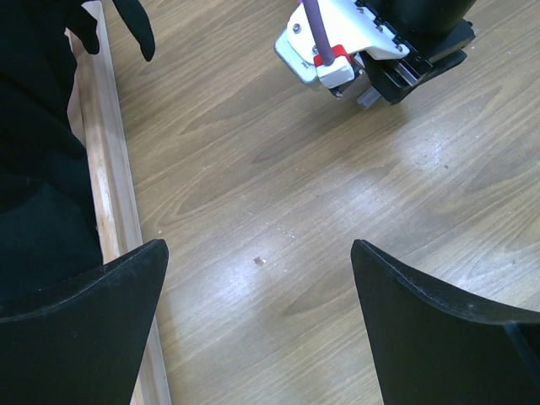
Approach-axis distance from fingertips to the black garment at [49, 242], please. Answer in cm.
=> 6.8 cm
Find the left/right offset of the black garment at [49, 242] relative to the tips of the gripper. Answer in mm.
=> 176 mm to the left
